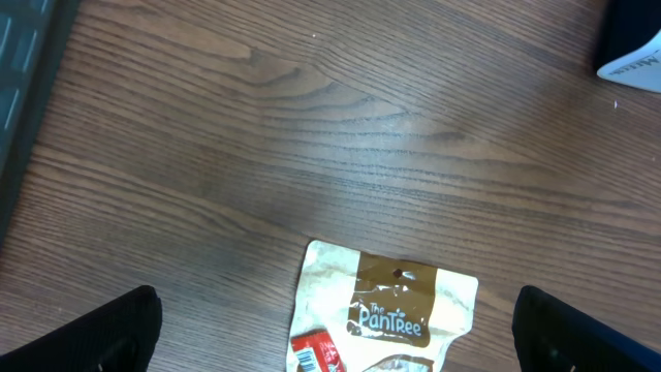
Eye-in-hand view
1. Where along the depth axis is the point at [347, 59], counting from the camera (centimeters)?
Approx. 26.5 centimeters.
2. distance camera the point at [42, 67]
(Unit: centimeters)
Approx. 22.0 centimeters.
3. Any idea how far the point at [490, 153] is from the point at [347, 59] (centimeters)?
Approx. 14.5 centimeters.
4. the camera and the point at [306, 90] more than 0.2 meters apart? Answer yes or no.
Yes.
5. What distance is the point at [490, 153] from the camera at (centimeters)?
Approx. 28.7 centimeters.
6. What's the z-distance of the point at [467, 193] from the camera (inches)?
Approx. 11.3 inches.
